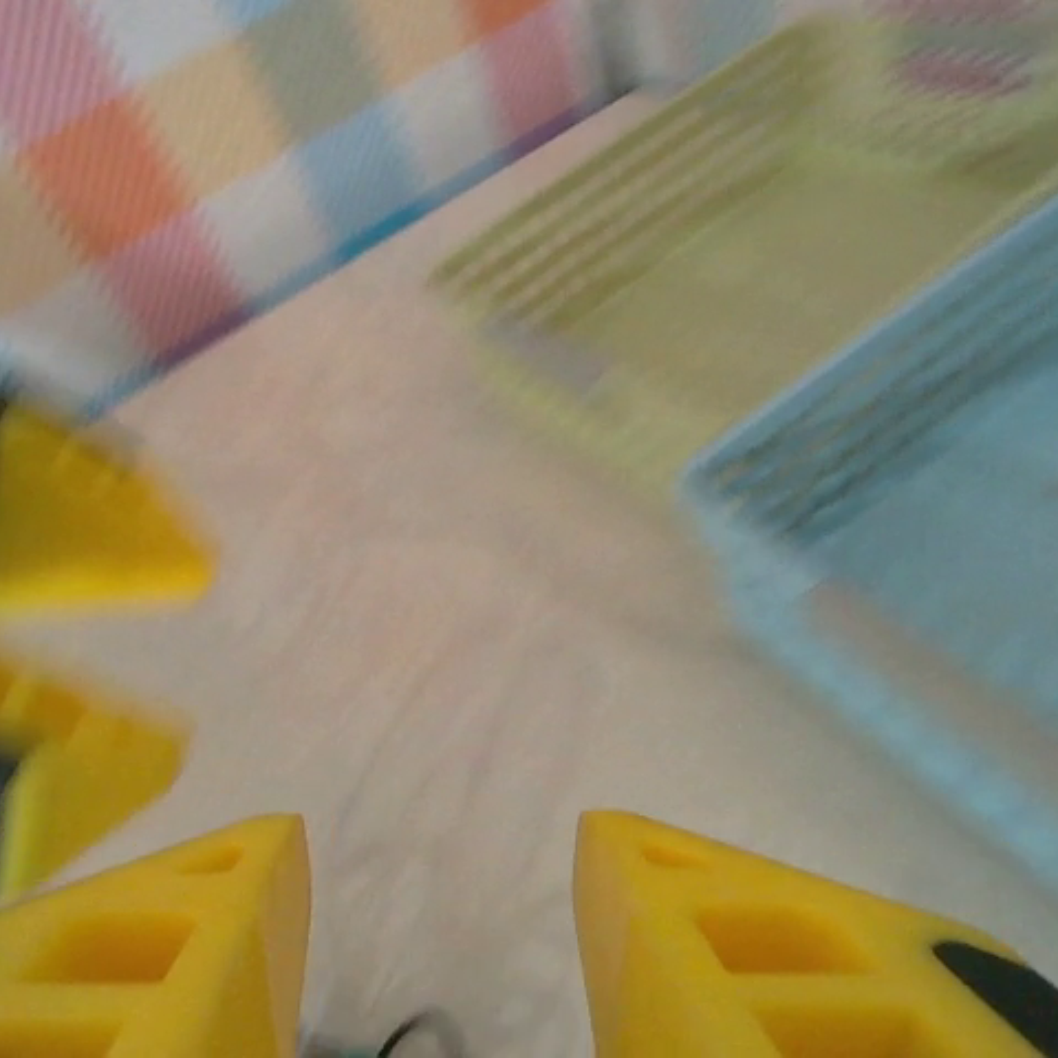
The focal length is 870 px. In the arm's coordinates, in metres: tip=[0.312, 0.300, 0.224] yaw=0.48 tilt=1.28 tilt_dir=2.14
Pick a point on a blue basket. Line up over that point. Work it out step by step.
Blue basket: at (913, 545)
Spot straight below the gripper: below the image
Gap right in the image ~ 0.133 m
Gap up in the image ~ 0.193 m
Image right, in the arm's axes = (cos(yaw), sin(yaw)) = (cos(0.48), sin(0.48)) = (0.887, 0.462)
Image up, in the arm's axes = (-sin(yaw), cos(yaw)) = (-0.462, 0.887)
Move = gap right * image right + gap up * image up = 0.133 * (0.887, 0.462) + 0.193 * (-0.462, 0.887) = (0.029, 0.233) m
New position = tip + move = (0.312, 0.300) + (0.029, 0.233) = (0.341, 0.533) m
Length of the move = sqrt(0.029**2 + 0.233**2) = 0.235 m
Lined up to begin with (within 0.02 m)? 0.235 >= 0.02, so no
